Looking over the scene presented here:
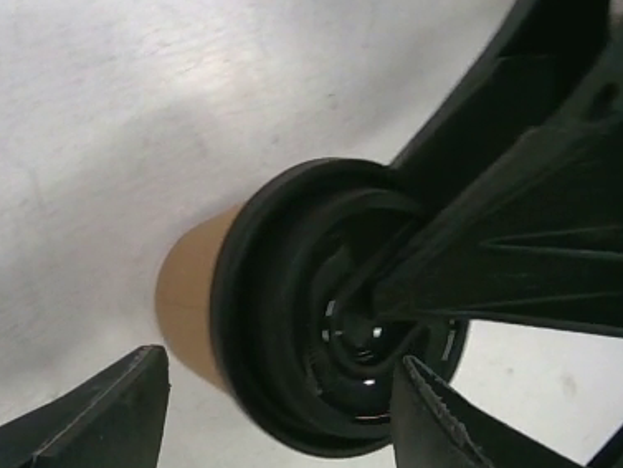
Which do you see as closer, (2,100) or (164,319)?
(2,100)

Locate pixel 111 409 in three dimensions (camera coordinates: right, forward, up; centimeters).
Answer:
(-3.4, 10.6, -2.9)

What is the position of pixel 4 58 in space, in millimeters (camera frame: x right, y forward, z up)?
(-108, 230, 61)

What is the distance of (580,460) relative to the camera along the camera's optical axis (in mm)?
406

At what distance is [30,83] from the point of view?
234 mm

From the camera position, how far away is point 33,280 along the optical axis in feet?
0.759

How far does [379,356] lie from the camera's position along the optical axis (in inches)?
7.19

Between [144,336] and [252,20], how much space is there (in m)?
0.141

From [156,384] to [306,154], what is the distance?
17.8 centimetres

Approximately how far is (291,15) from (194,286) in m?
0.141

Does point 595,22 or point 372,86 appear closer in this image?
point 595,22

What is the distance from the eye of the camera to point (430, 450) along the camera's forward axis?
0.103 m

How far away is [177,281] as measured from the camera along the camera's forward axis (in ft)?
0.790

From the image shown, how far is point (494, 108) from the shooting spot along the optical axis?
0.206 metres

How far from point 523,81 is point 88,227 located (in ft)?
0.523

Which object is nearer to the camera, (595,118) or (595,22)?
(595,118)

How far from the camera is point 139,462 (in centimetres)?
12.3

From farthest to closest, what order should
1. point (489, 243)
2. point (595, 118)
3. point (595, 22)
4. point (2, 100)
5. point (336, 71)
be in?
point (336, 71) → point (2, 100) → point (595, 22) → point (489, 243) → point (595, 118)

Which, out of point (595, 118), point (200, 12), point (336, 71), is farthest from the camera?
point (336, 71)

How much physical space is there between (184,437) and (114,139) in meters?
0.122

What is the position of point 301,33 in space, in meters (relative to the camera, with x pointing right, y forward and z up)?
(-0.005, 0.300, 0.089)

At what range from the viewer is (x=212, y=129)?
0.273 m

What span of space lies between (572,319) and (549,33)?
0.084 meters
